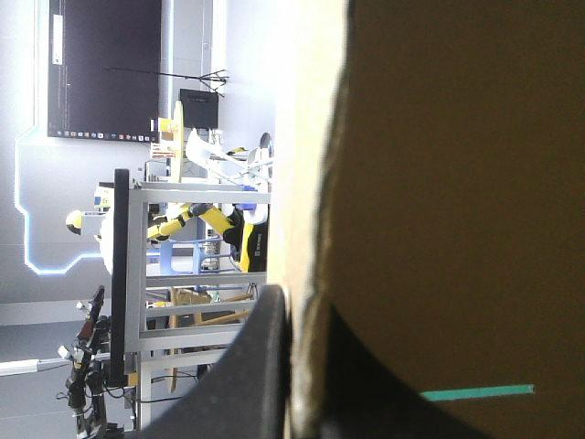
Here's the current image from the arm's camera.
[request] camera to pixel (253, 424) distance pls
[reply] Pixel (253, 424) sits about 6.1 cm away.
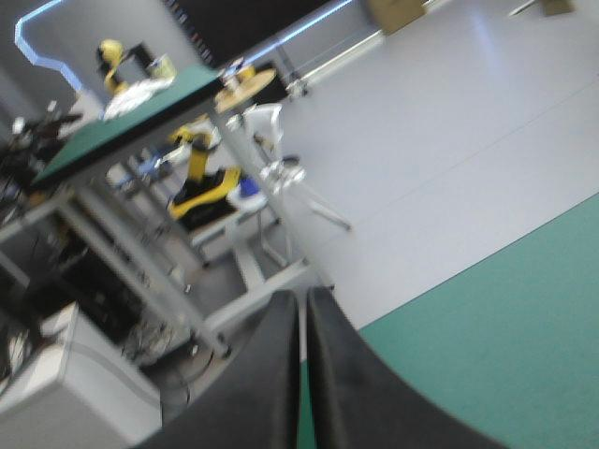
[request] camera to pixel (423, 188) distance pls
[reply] Pixel (423, 188) sits about 244.2 cm away.
